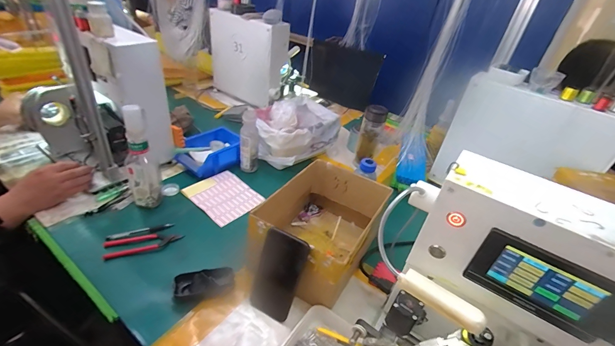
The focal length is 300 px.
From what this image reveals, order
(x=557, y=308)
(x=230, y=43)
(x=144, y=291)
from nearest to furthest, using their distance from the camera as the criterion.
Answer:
(x=557, y=308) → (x=144, y=291) → (x=230, y=43)

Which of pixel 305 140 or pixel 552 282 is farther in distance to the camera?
pixel 305 140

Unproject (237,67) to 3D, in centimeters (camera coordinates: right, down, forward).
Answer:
(-31.5, -46.9, 135.4)

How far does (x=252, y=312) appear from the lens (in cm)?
53.3

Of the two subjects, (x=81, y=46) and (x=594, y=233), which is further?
(x=81, y=46)

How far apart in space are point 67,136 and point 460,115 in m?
1.076

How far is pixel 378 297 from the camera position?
0.589m

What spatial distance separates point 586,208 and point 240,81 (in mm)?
1307

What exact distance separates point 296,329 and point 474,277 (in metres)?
0.292

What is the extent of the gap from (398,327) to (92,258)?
56.9 cm

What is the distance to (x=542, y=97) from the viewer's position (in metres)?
0.720

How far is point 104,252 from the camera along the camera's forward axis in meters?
0.593

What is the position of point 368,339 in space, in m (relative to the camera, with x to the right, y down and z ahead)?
(0.080, 0.220, 0.400)

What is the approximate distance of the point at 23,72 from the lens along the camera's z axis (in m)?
1.078

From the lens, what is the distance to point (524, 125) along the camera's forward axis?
75.5 cm

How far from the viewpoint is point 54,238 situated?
0.596m

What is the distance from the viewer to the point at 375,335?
15.83 inches

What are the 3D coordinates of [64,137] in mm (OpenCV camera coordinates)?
(-670, -96, 819)

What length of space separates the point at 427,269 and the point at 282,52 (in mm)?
1048

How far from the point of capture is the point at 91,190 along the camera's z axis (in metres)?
0.730

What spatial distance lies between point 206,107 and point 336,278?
0.998 metres

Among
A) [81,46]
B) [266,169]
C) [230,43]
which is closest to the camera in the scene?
[81,46]

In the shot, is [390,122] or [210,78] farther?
[210,78]
